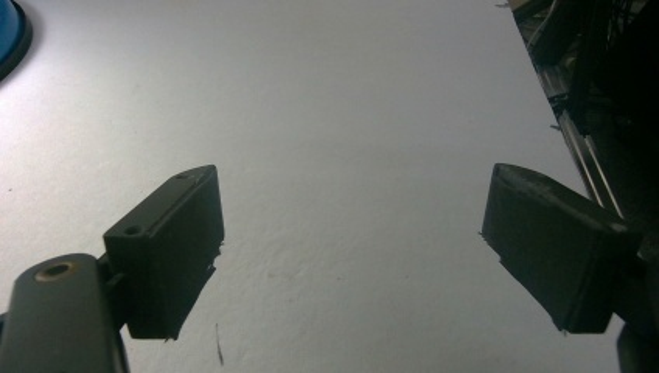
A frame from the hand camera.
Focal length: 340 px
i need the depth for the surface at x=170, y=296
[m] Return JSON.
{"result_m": 0.07}
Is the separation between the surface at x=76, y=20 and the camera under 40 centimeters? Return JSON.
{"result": true}
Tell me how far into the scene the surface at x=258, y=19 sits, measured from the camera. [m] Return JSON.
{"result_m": 0.24}
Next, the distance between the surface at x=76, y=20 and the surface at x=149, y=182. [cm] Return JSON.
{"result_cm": 17}
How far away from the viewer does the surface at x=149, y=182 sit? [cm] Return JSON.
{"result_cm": 16}
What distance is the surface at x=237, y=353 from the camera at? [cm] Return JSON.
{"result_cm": 12}
